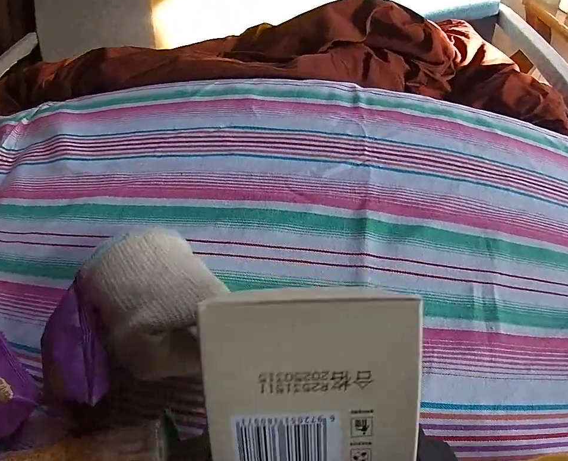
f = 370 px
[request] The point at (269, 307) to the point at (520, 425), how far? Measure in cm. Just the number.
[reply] 15.2
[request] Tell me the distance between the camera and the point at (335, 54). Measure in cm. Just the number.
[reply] 38.3
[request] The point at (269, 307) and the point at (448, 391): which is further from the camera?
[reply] point at (448, 391)
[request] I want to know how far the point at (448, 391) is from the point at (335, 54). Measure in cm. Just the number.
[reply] 36.6
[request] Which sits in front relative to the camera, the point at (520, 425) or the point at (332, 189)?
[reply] point at (520, 425)
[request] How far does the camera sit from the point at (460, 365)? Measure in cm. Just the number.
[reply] 15.3
